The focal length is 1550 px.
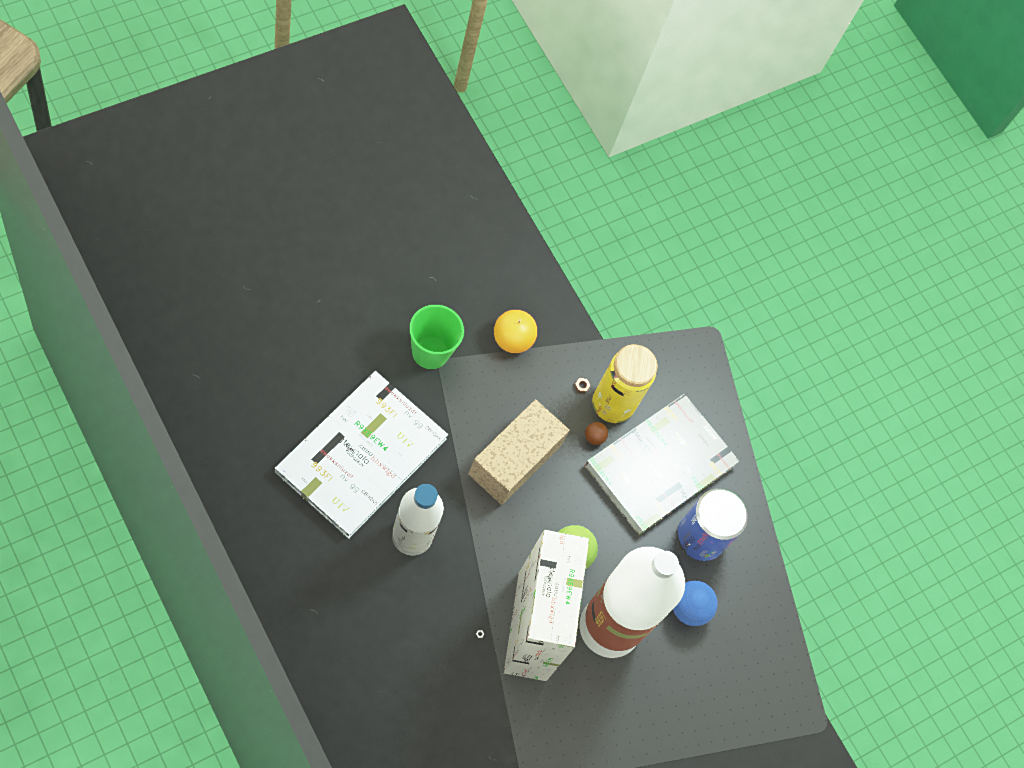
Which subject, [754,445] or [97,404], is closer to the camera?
[97,404]

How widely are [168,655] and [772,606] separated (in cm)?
109.0

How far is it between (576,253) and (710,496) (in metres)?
1.088

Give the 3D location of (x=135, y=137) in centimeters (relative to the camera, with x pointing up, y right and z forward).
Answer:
(37.2, -56.8, 233.9)

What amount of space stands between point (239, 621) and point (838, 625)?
1488 millimetres

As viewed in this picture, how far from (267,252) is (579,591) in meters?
0.723

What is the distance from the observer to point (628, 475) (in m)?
2.226

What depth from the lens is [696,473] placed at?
88.38 inches

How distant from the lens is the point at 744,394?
3.069 meters

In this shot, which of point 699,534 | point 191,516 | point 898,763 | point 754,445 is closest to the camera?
point 191,516

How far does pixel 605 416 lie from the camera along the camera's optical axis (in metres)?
2.262

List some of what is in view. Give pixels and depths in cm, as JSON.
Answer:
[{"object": "can", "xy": [712, 524], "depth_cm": 212.3}]

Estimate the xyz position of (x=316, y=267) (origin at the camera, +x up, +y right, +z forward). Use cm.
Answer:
(17.3, -29.0, 230.2)

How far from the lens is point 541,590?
1954 millimetres

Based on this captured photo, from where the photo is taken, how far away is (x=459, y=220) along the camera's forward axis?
2.373 meters

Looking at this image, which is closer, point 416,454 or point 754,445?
point 416,454

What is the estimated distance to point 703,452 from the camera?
226.0 centimetres

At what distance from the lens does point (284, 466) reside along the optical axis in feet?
7.068
